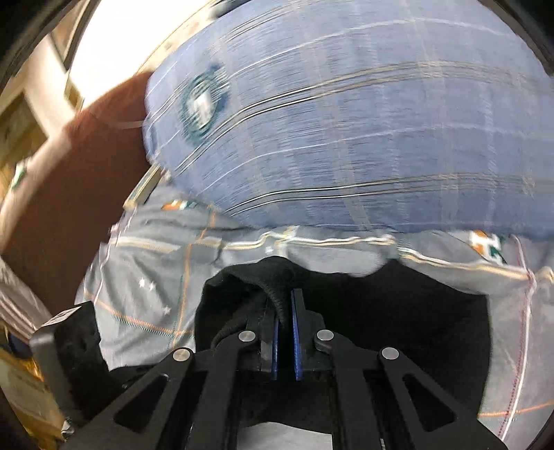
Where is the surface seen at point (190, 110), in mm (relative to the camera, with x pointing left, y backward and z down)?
(182, -343, -254)

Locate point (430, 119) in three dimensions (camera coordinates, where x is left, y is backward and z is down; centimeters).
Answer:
(-19.2, -19.2, -15.1)

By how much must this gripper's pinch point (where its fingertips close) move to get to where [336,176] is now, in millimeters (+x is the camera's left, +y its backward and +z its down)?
(-83, -179, -128)

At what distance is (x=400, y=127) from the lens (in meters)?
0.221

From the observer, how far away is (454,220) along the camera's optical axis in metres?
0.252

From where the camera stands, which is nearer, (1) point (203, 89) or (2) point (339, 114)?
(2) point (339, 114)

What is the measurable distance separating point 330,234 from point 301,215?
0.212 feet

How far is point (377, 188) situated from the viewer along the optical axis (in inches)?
11.37

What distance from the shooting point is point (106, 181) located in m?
0.428

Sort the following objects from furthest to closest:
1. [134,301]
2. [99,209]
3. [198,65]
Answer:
[99,209]
[134,301]
[198,65]

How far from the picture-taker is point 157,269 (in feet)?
1.237

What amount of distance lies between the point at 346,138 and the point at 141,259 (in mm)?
443

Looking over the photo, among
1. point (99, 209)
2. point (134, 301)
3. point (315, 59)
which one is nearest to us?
point (315, 59)

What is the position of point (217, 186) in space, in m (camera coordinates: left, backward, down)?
(0.132, -0.422, -0.106)

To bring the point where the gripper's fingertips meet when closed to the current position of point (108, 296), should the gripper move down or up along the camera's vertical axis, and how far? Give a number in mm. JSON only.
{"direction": "down", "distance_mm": 86}

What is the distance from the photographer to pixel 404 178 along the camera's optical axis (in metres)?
0.259

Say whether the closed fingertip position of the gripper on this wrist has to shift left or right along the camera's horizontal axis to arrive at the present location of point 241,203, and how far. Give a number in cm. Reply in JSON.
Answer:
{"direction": "left", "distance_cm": 8.2}

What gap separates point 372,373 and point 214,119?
412mm

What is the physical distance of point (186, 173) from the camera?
0.441 metres

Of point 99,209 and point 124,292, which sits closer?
point 124,292

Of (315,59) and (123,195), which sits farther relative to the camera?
(123,195)

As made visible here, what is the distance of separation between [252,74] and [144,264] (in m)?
0.409

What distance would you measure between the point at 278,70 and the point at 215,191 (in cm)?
27.8

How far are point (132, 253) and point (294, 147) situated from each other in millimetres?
394

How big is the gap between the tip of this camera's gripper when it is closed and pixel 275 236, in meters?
0.268

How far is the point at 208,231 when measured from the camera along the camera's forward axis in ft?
1.458

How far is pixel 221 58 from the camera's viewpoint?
0.259 metres
